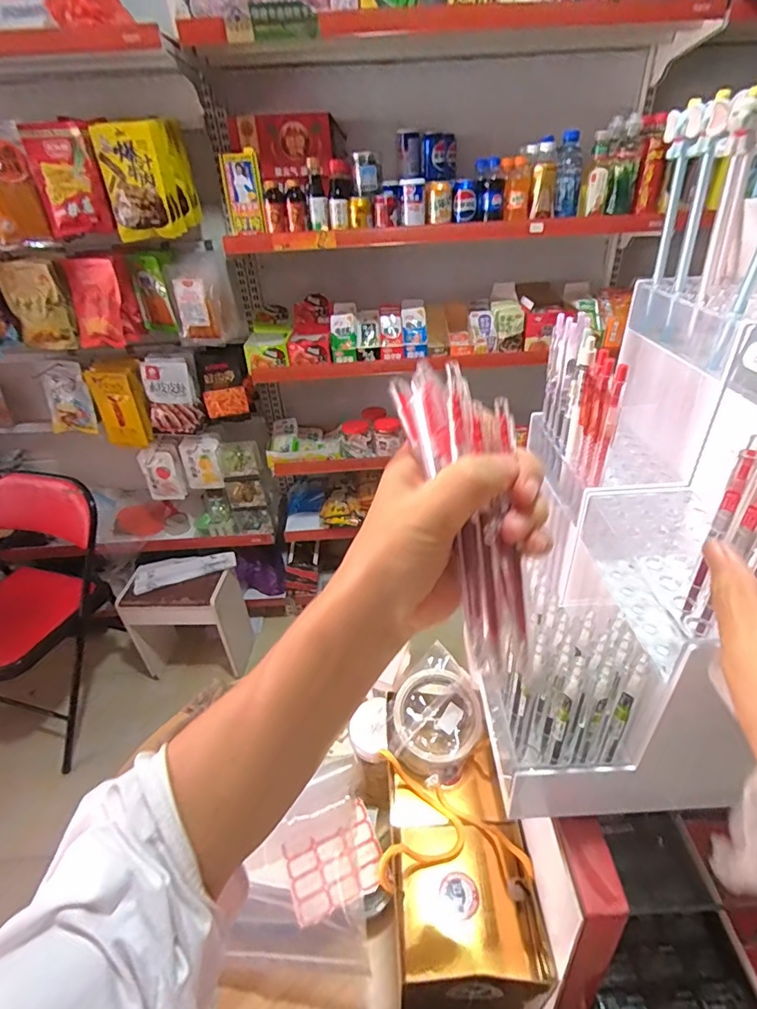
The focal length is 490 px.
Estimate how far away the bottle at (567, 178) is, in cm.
124.8
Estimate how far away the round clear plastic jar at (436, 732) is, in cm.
54.3
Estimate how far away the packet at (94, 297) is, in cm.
137.4
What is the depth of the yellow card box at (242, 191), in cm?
127.0
